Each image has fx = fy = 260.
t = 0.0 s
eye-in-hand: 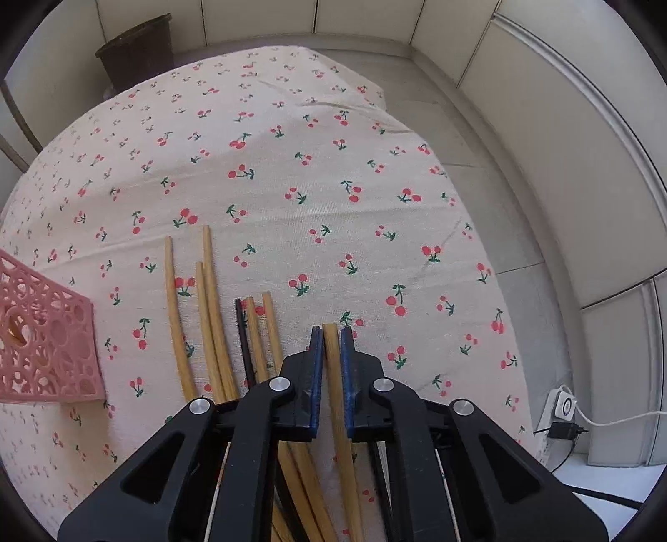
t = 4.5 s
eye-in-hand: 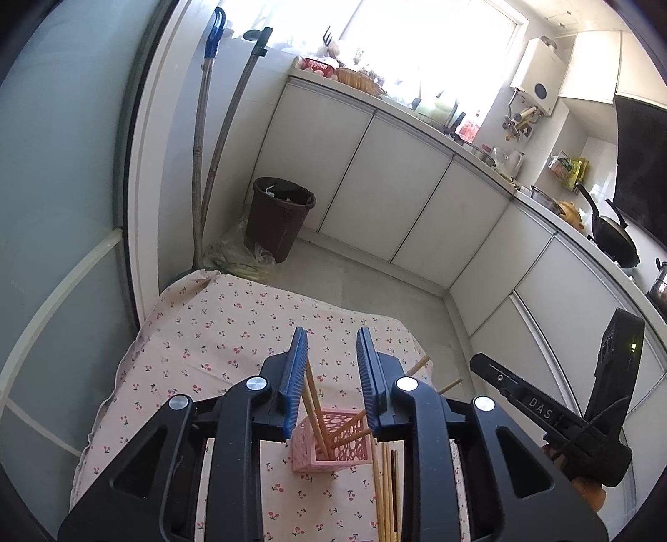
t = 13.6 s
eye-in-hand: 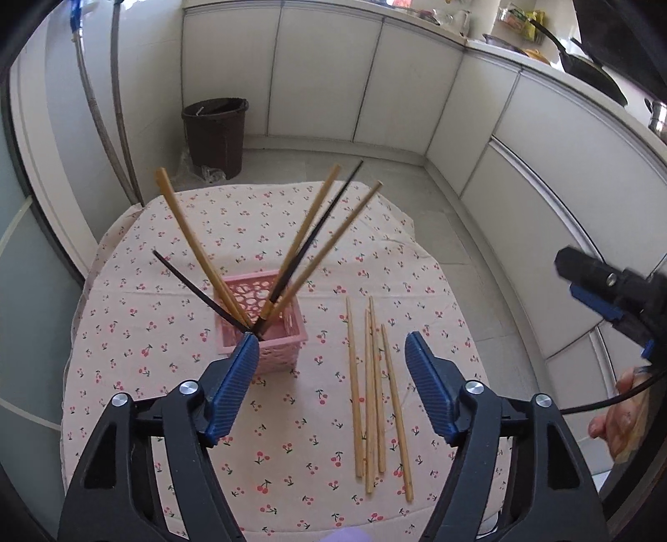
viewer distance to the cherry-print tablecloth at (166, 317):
290mm
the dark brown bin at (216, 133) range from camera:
729mm
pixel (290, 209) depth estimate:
451mm
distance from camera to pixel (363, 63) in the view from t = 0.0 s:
730mm
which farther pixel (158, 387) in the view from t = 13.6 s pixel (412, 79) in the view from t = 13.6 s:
pixel (412, 79) in the view from t = 13.6 s
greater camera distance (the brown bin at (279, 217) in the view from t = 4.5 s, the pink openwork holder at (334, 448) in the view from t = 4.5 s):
the brown bin
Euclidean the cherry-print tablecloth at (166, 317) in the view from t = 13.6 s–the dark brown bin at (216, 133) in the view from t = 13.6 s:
717mm
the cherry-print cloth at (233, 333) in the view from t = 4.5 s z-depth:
427mm
